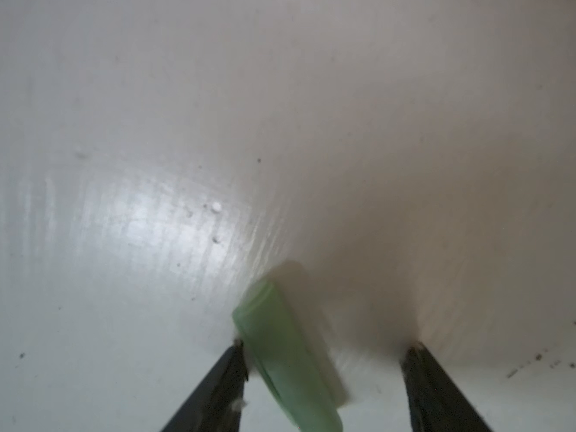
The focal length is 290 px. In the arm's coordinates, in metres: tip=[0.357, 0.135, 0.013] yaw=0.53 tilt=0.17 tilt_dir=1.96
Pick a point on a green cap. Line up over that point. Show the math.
Green cap: pixel (289, 363)
Spot straight below the gripper: (321, 363)
Error right in the picture ~ -0.009 m
Error up in the picture ~ 0.006 m
Picture right, in the arm's axes = (cos(yaw), sin(yaw)) = (cos(0.53), sin(0.53)) = (0.863, 0.506)
Picture up, in the arm's axes = (-sin(yaw), cos(yaw)) = (-0.506, 0.863)
Move = error right * picture right + error up * picture up = -0.009 * (0.863, 0.506) + 0.006 * (-0.506, 0.863) = (-0.011, 0.001) m
Target = tip + move = (0.357, 0.135) + (-0.011, 0.001) = (0.346, 0.136) m
Distance to move = sqrt((-0.011)**2 + 0.001**2) = 0.011 m
Lined up to begin with (within 0.02 m)? 0.011 < 0.02, so yes
